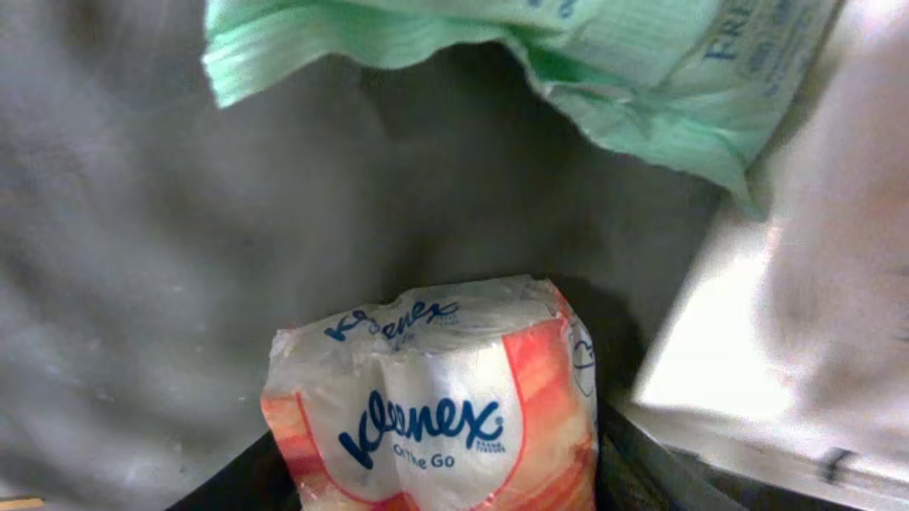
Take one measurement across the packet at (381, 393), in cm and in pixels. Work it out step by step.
Physical span ≈ 5.1 cm
Opposite edges: (263, 394), (594, 392)
Span in pixels = √((594 − 263)² + (394 − 392)²) = 331 px
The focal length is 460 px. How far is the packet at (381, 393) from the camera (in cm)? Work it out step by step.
Distance from the camera = focal length × physical span / span in pixels = 460 × 5.1 / 331 = 7.1 cm
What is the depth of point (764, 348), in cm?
8.7
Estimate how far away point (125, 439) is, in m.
0.10
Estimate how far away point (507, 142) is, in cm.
7.9
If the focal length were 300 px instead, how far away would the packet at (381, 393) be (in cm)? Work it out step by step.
Distance from the camera = focal length × physical span / span in pixels = 300 × 5.1 / 331 = 4.6 cm
